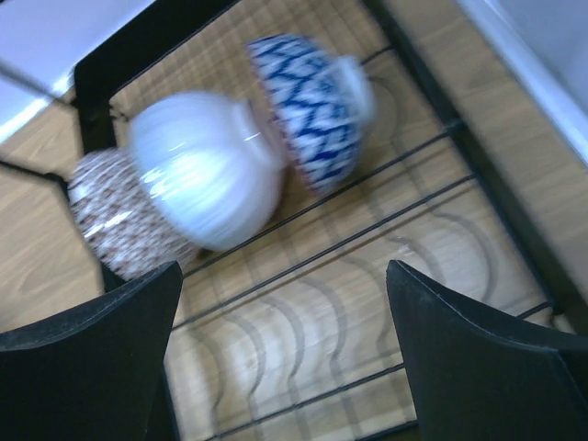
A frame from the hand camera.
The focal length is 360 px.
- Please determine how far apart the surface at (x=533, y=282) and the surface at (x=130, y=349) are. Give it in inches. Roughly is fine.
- 9 inches or so.
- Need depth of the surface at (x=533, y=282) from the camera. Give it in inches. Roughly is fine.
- It's about 9 inches away.
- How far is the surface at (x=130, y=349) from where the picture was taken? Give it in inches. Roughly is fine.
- Maybe 4 inches.
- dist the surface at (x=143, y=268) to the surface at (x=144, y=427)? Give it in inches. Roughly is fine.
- Just about 6 inches.
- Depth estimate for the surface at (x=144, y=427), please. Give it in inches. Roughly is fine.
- 4 inches, roughly.
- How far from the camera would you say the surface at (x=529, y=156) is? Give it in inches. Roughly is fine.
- It's 10 inches away.
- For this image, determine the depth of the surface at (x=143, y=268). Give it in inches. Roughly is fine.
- Somewhere near 10 inches.
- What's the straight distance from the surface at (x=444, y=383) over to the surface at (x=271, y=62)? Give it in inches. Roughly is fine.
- My estimate is 7 inches.
